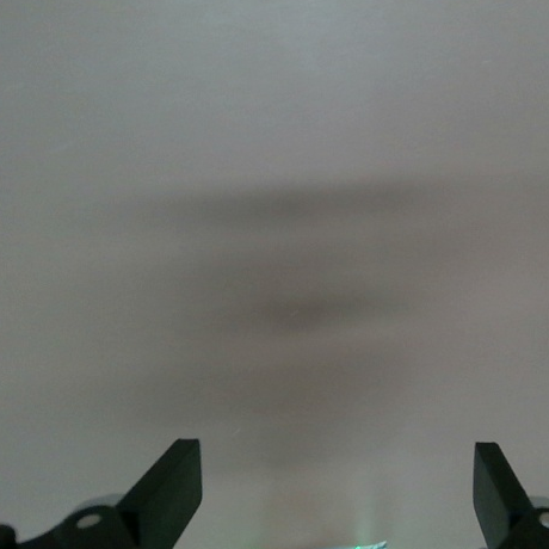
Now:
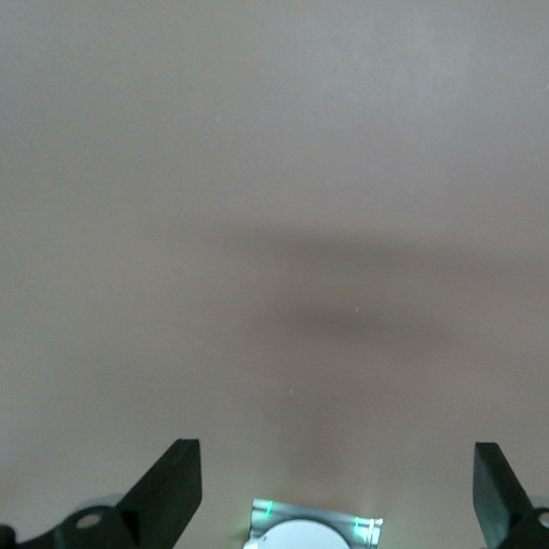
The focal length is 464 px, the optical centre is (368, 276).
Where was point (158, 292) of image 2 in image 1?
[18, 350]
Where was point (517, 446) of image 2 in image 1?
[524, 422]
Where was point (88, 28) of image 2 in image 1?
out of view
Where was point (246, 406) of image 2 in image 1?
hidden
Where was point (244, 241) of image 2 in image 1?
[119, 256]
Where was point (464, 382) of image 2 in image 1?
[450, 366]
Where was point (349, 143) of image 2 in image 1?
[230, 88]
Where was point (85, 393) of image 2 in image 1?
out of view
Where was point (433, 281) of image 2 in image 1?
[387, 252]
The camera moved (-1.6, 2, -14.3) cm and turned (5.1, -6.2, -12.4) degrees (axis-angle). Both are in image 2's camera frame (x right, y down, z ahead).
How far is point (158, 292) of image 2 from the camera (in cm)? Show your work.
In image 1: (18, 350)
Lens distortion: small
Without the rotation = (18, 350) rotated by (-5.1, 6.2, 12.4) degrees = (76, 318)
Disparity in x = 76 − 158 = -82 px
Pixels from centre = 76 − 368 = -292 px
Depth = (focal length × move right − pixels from centre × move ahead) / disparity = (464 × (-1.6) − (-292) × (-14.3)) / (-82) = (-742.4 − 4175.6) / (-82) = -4918 / (-82) = 60.0 cm
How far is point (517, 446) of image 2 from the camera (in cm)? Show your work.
In image 1: (524, 422)
Lens distortion: small
Without the rotation = (524, 422) rotated by (-5.1, 6.2, 12.4) degrees = (546, 514)
Disparity in y = 514 − 446 = 68 px
Pixels from centre = 514 − 276 = 238 px
Depth = (focal length × move down − pixels from centre × move ahead) / disparity = (464 × 2 − 238 × (-14.3)) / 68 = (928 − (-3403.4)) / 68 = 4331.4 / 68 = 63.7 cm
